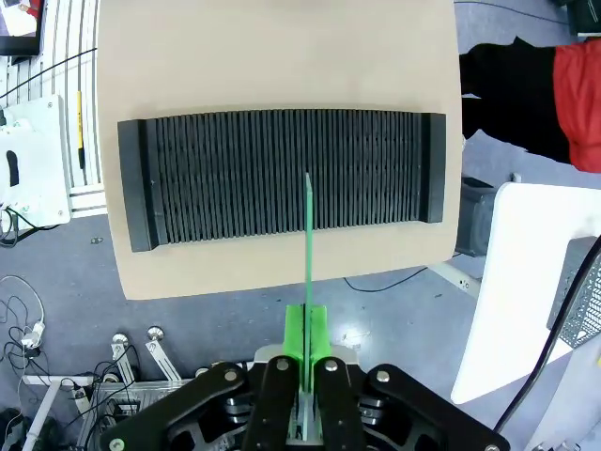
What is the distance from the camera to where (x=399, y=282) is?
169.8 centimetres

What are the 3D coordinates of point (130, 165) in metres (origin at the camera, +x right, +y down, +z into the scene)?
(-0.220, -0.091, 0.394)

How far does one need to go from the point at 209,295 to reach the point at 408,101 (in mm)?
1234

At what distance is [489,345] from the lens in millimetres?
737

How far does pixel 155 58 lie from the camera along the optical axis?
401 mm

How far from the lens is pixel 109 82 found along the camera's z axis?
39.3 centimetres

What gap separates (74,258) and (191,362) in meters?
0.754

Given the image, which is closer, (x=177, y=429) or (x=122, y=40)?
(x=177, y=429)

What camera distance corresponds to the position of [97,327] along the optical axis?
54.44 inches

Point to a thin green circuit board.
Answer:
[307,226]

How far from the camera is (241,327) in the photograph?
1.556 meters

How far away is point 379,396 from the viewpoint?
0.306 ft

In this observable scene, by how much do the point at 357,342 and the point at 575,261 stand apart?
4.070 ft

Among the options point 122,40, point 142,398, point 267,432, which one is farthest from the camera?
point 142,398

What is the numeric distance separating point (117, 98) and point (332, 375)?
0.471m

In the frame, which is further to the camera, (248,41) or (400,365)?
(400,365)

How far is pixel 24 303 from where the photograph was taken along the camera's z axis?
4.119 feet

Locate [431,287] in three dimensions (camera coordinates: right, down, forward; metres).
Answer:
(0.734, 0.290, 1.761)
